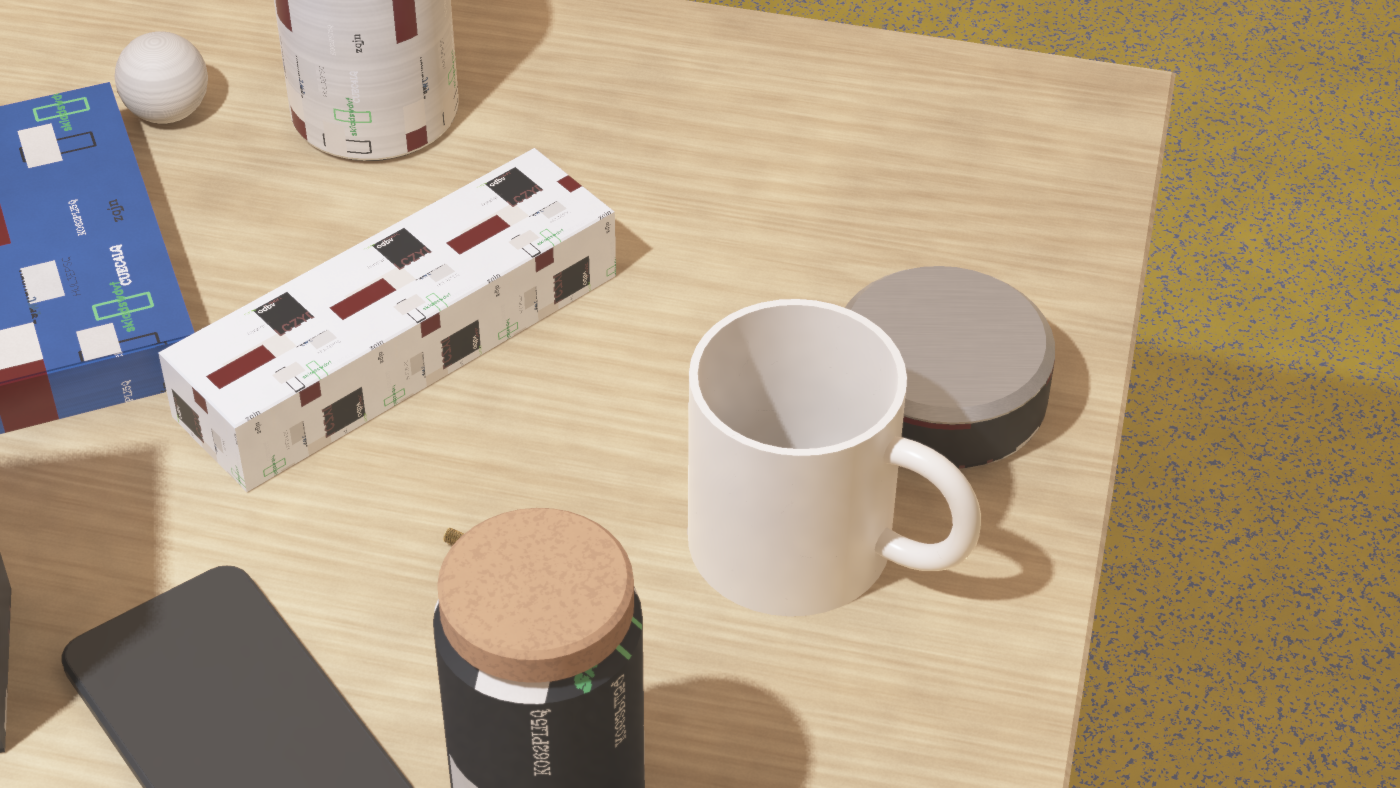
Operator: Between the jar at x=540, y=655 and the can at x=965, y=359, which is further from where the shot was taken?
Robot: can
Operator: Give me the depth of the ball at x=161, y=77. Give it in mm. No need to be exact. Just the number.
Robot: 1061
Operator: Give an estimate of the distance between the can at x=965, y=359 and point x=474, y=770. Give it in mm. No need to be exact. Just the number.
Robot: 273
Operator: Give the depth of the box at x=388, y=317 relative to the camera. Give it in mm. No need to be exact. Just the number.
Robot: 954
